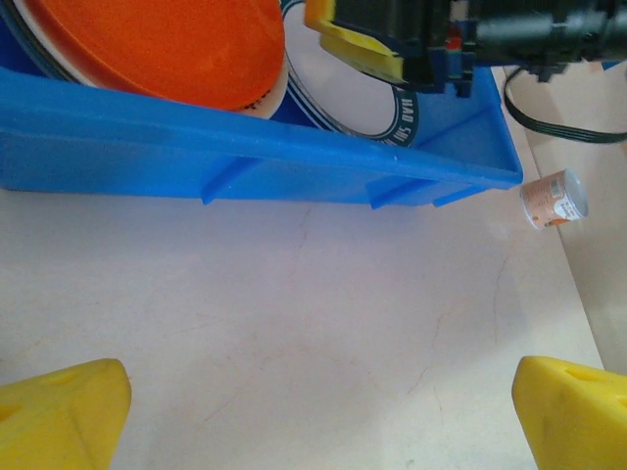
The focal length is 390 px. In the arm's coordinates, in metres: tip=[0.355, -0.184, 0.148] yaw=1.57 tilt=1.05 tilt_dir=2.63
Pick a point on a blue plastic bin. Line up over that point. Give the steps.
Blue plastic bin: at (72, 137)
Where the gripper would land: (146, 391)
Gap right in the picture: about -0.061 m
Gap up in the picture: about 0.069 m
Picture right, in the arm's axes = (cos(yaw), sin(yaw)) = (cos(1.57), sin(1.57)) = (0.001, 1.000)
Picture up, in the arm's axes = (-sin(yaw), cos(yaw)) = (-1.000, 0.001)
Move = gap right * picture right + gap up * picture up = -0.061 * (0.001, 1.000) + 0.069 * (-1.000, 0.001) = (-0.069, -0.061) m
New position = tip + move = (0.355, -0.184) + (-0.069, -0.061) = (0.286, -0.245) m
Length of the move = sqrt((-0.069)^2 + (-0.061)^2) = 0.092 m
Lined up before the move (within 0.02 m)? 0.092 >= 0.02, so no
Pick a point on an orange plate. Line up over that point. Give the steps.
Orange plate: at (206, 53)
Where the gripper would land: (146, 391)
Gap right in the picture: about -0.009 m (as if seen from straight overhead; perspective puts the point's pixel right of the landing spot)
Gap up in the picture: about 0.182 m
Picture right, in the arm's axes = (cos(yaw), sin(yaw)) = (cos(1.57), sin(1.57)) = (0.001, 1.000)
Picture up, in the arm's axes = (-sin(yaw), cos(yaw)) = (-1.000, 0.001)
Move = gap right * picture right + gap up * picture up = -0.009 * (0.001, 1.000) + 0.182 * (-1.000, 0.001) = (-0.182, -0.009) m
New position = tip + move = (0.355, -0.184) + (-0.182, -0.009) = (0.173, -0.193) m
Length of the move = sqrt((-0.182)^2 + (-0.009)^2) = 0.182 m
Lined up before the move (within 0.02 m)? 0.182 >= 0.02, so no
